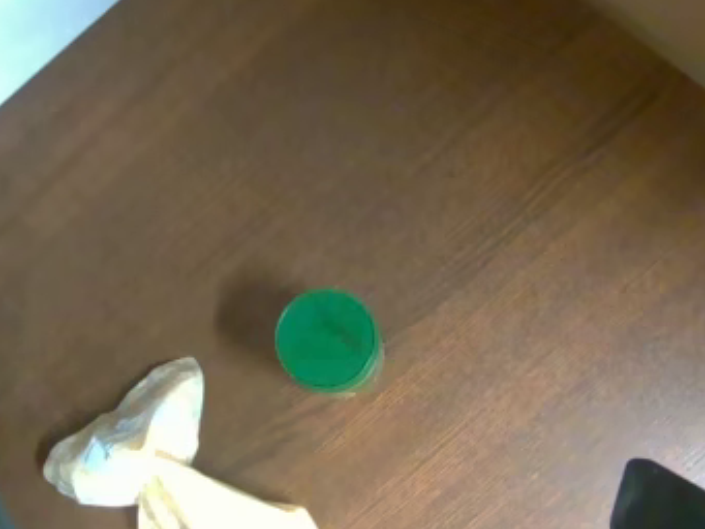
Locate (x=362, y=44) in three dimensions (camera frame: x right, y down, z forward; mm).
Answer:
(8, -191, 583)

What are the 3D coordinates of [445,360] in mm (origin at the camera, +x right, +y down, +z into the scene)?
(67, 71, 509)

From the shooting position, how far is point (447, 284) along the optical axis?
523mm

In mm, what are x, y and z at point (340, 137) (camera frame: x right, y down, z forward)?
(-12, -107, 563)

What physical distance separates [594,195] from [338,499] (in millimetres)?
296

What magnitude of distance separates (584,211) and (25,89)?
511 mm

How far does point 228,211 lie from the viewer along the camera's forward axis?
0.557m

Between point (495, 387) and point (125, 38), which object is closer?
point (495, 387)

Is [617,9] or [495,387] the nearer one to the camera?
[495,387]

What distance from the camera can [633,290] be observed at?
1.666 ft

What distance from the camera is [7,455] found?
52.3 centimetres

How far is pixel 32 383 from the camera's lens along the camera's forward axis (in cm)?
53.6

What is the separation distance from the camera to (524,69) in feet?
1.841

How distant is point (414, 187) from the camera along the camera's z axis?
21.48 inches

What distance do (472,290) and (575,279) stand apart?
7.4cm

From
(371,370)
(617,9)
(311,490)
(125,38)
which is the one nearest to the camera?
(371,370)

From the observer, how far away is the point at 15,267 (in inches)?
22.22

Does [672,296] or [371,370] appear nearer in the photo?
[371,370]

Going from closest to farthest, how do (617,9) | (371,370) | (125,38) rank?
(371,370) → (617,9) → (125,38)

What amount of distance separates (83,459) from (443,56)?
1.400 ft

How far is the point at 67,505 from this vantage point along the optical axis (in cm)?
50.8

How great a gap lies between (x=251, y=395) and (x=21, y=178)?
0.298 m

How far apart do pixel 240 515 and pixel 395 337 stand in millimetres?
170
